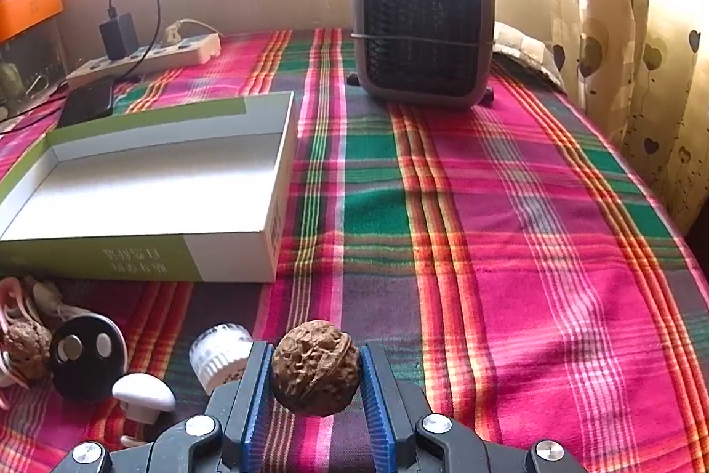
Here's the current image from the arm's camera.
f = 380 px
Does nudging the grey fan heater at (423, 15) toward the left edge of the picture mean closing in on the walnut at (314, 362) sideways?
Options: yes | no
yes
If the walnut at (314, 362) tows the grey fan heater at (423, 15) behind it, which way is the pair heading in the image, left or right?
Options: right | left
left
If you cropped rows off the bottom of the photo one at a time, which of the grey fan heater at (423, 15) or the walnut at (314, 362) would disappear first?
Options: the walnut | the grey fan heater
the walnut
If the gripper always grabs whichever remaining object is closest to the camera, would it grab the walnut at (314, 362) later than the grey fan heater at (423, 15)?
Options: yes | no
no
